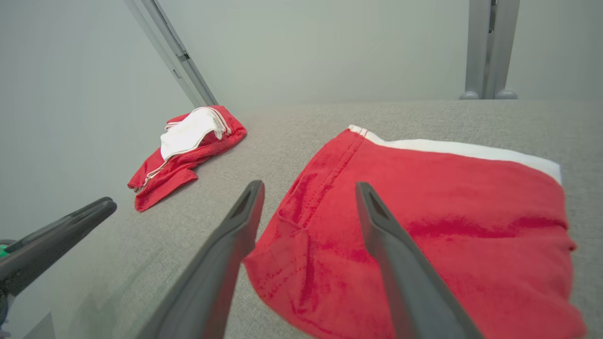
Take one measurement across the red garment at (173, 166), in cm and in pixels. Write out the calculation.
True size: about 19.8 cm
Opposite edges: (135, 198), (234, 117)
Size in the image = sqrt((234 - 135)^2 + (198 - 117)^2) = 128 px
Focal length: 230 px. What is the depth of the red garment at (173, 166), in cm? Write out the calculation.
Depth = focal length * true size / size in the image = 230 * 19.8 / 128 = 35.6 cm
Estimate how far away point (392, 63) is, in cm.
56.8
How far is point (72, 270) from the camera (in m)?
0.296
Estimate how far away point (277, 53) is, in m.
0.733
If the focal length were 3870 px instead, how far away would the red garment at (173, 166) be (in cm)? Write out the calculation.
Depth = focal length * true size / size in the image = 3870 * 19.8 / 128 = 598.6 cm
